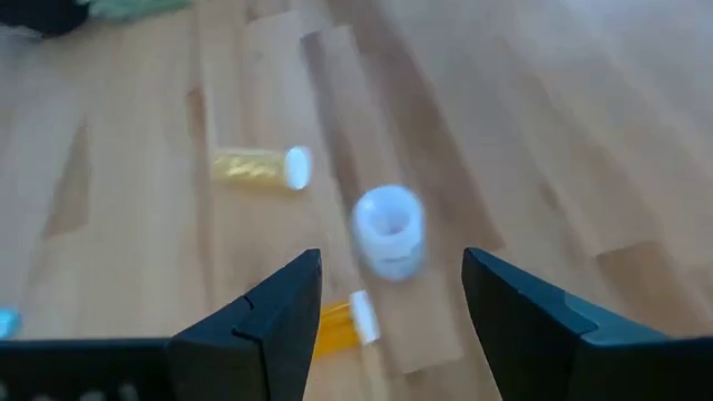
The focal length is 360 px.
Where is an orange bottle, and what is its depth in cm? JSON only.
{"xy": [341, 323], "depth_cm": 20.2}
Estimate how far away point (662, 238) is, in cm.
20.5
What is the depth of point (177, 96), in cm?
30.1
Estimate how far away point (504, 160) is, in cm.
23.8
